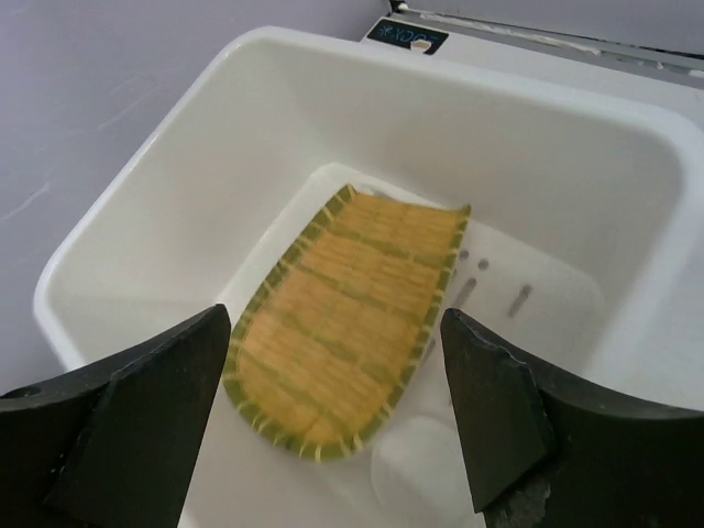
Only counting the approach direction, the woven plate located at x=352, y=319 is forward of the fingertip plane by 8 centimeters.
